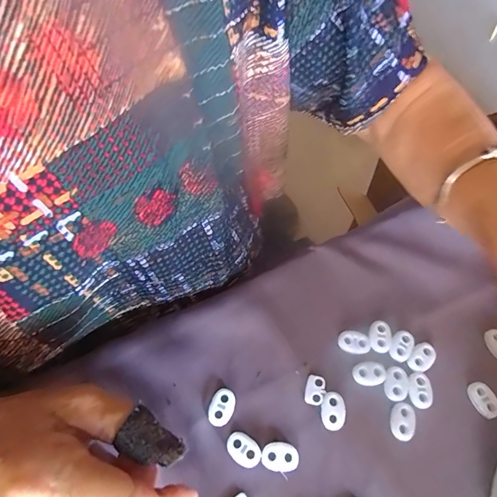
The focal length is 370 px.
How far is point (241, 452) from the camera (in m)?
0.230
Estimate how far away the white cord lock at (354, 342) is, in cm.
26.1
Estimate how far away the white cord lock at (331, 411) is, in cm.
24.2
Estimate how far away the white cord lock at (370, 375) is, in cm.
25.2
